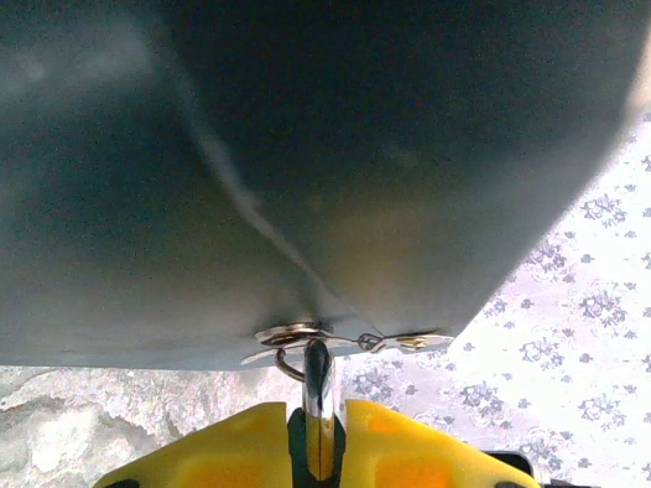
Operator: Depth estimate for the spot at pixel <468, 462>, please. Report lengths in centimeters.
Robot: The spot at pixel <468, 462> is at a depth of 6.9 centimeters.
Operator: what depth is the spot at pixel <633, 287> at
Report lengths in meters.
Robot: The spot at pixel <633, 287> appears at a camera distance of 0.570 meters.
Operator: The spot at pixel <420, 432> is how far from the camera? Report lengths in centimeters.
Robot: From the viewpoint of this photo, the spot at pixel <420, 432> is 7.7 centimeters away.
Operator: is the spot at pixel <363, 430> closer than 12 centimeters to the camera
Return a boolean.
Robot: True
